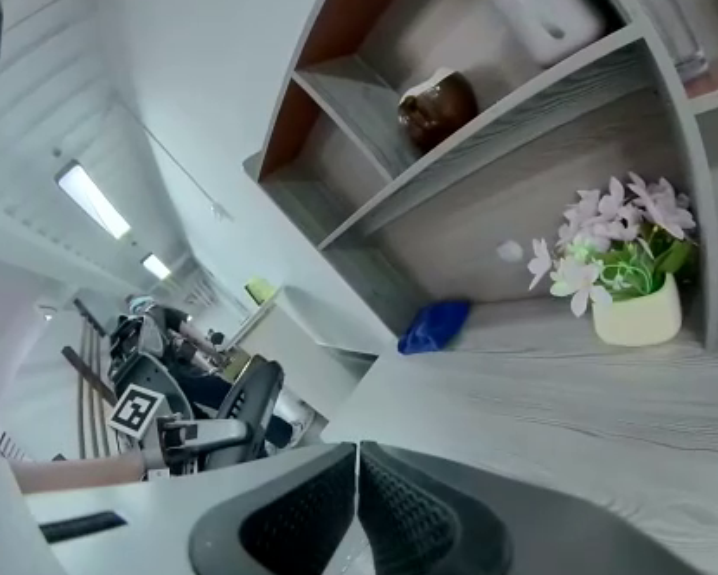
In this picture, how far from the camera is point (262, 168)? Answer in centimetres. 52.9 centimetres
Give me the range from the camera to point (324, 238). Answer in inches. 24.5 inches
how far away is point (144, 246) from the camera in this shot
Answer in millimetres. 3203 millimetres
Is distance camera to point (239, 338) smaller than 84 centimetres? no
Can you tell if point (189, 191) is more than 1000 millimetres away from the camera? yes
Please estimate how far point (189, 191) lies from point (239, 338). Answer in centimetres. 124.5 centimetres
